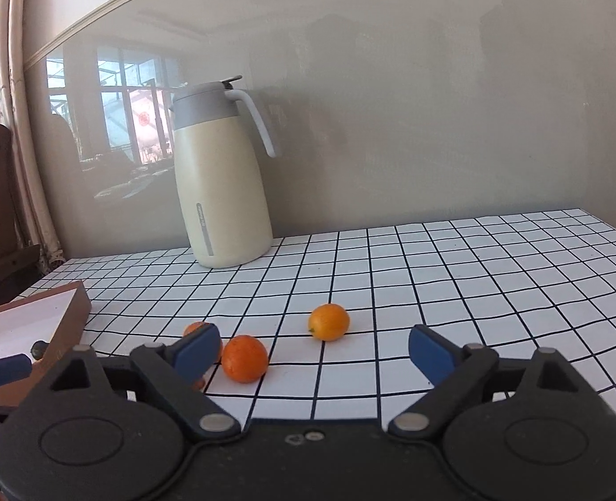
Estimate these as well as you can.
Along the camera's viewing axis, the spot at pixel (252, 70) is 19.6 inches out.
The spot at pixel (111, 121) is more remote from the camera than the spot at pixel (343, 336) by 10.7 inches.
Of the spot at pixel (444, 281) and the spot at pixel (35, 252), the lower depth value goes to the spot at pixel (444, 281).
